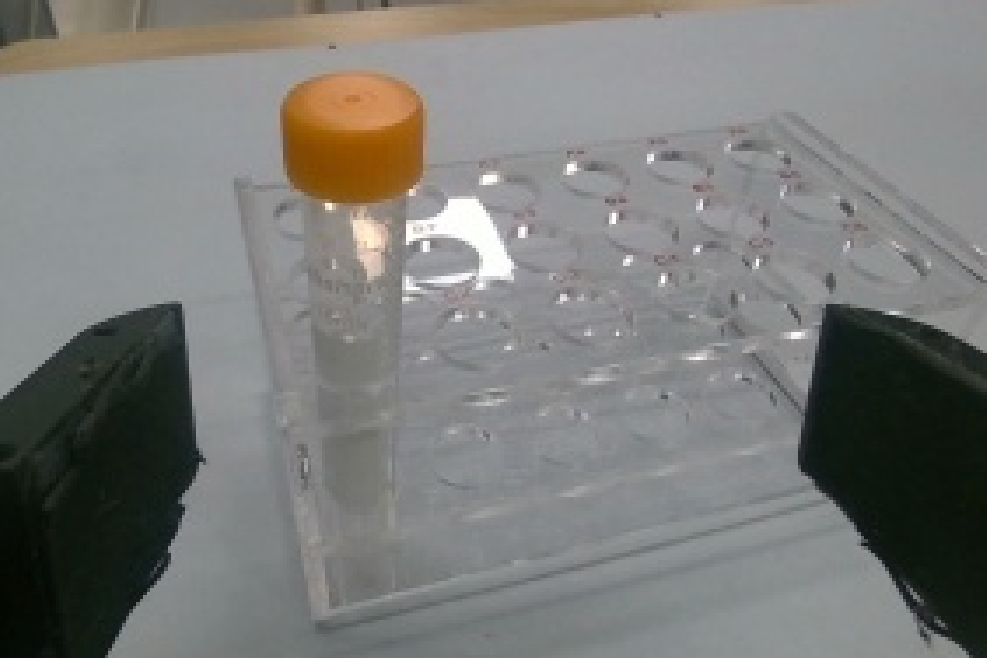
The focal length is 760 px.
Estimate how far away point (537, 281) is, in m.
0.16
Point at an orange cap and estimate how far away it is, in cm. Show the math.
Pixel: (351, 113)
Edge pixels: (285, 138), (421, 138)
Size in the image = 421 − 285 = 136 px
Actual size ≈ 1.9 cm
Depth = focal length × actual size ÷ size in the image = 760 × 1.9 ÷ 136 = 10.6 cm
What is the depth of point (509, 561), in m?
0.19
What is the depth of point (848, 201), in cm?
18.4
